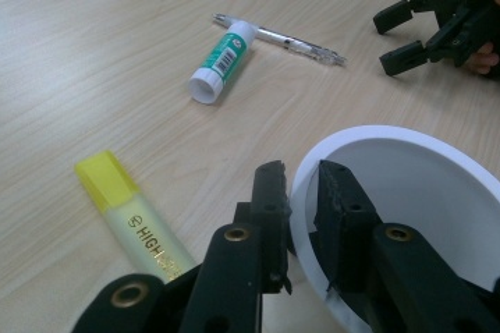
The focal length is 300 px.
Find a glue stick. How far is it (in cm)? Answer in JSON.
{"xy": [211, 75], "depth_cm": 23.5}
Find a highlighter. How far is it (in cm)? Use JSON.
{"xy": [158, 254], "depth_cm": 15.9}
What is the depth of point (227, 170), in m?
0.215
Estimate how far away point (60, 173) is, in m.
0.194
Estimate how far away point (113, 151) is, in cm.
21.0
